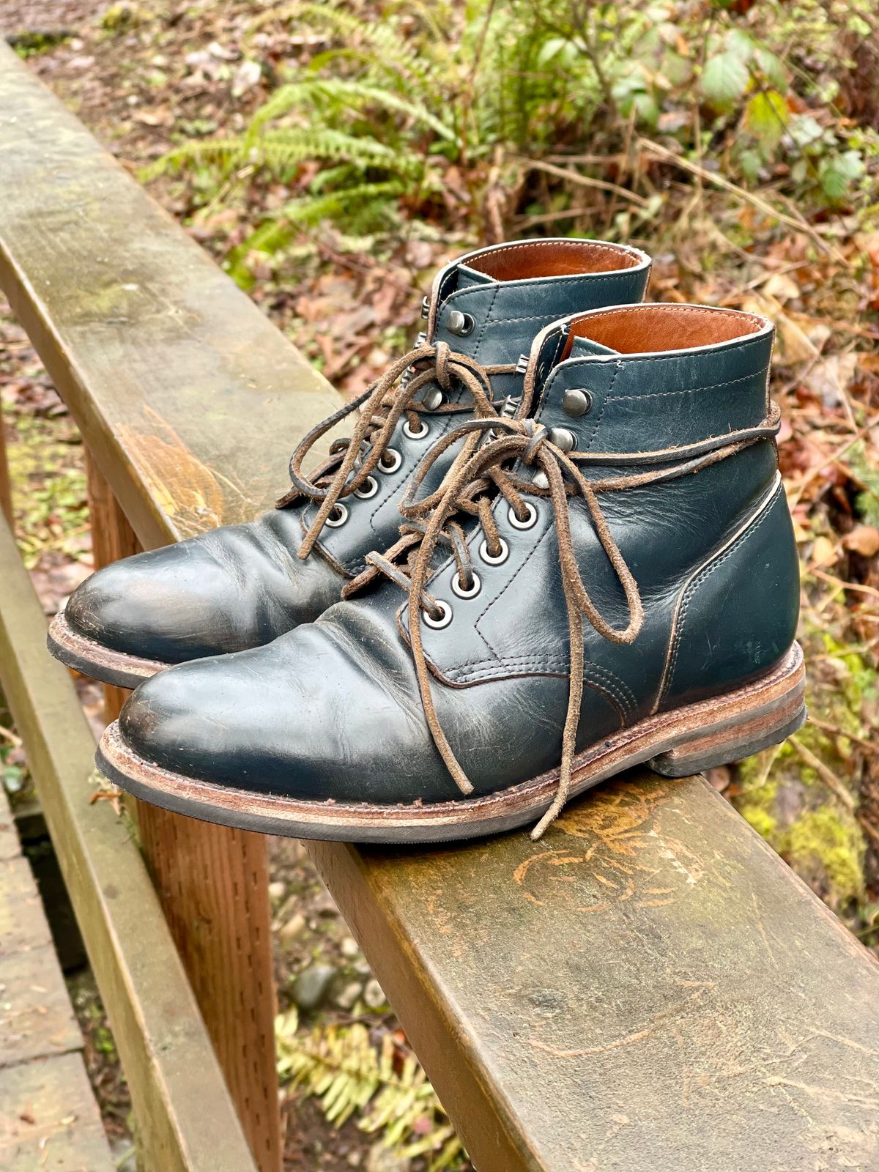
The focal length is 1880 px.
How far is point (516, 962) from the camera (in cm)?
70.4
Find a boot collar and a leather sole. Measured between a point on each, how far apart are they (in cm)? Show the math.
Boot collar: at (652, 376), depth ≈ 78.2 cm
Leather sole: at (502, 808), depth ≈ 77.2 cm
Difference in the image plane ≈ 18.9 cm
Depth difference = 78.2 - 77.2 = 1.0 cm
Straight-line distance = √(difference in the image plane² + depth difference²) = √(18.9² + 1.0²) = 18.9 cm
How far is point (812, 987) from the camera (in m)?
0.695
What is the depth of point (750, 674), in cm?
85.7
